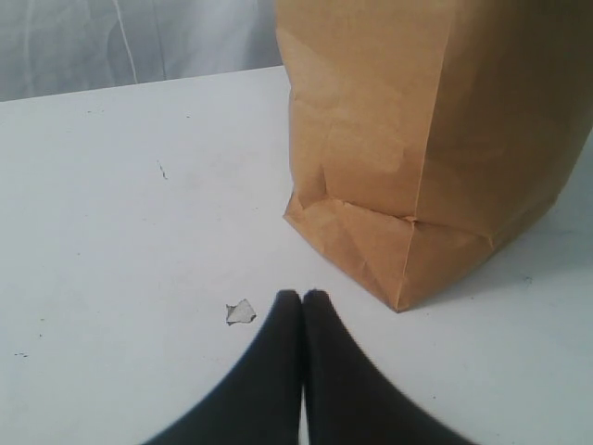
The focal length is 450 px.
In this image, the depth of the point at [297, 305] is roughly 11 cm.
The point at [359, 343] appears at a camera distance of 30 cm.
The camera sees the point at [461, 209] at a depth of 29 cm.
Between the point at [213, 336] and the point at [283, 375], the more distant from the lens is the point at [213, 336].
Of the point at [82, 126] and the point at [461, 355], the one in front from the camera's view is the point at [461, 355].
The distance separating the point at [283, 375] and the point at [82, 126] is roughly 54 cm.
